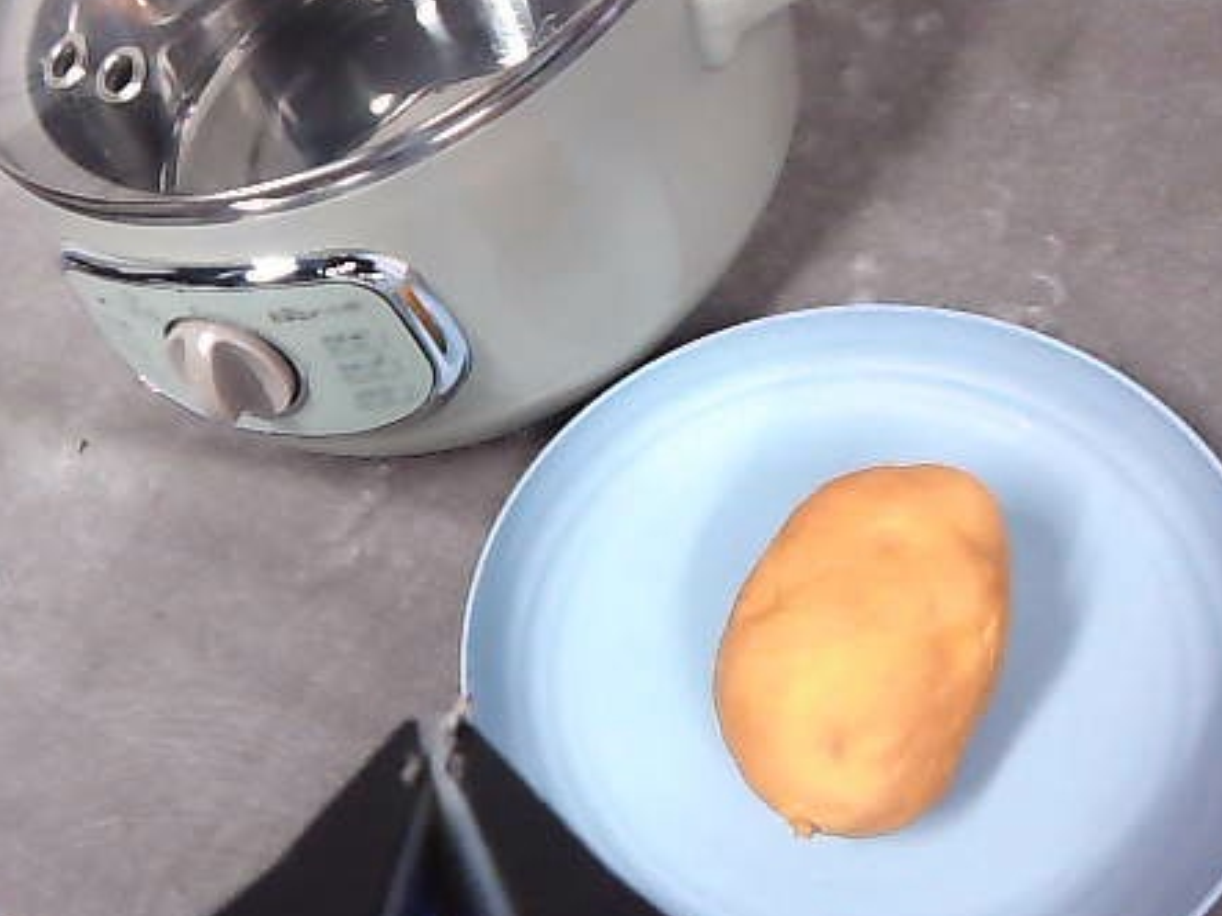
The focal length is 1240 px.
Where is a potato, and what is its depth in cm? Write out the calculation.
Pixel: (867, 646)
Endpoints: (793, 829), (934, 464)
Span in the image = √((934 - 793)² + (829 - 464)²) = 391 px
Real span ≈ 9.4 cm
Distance from the camera = focal length · real span / span in the image = 1240 · 9.4 / 391 = 29.8 cm
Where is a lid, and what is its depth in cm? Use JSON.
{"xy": [332, 6], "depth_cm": 46.7}
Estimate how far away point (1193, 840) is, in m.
0.29
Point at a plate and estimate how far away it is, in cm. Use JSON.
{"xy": [635, 600], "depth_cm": 36.6}
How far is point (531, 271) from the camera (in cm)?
33.7
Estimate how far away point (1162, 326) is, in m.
0.36
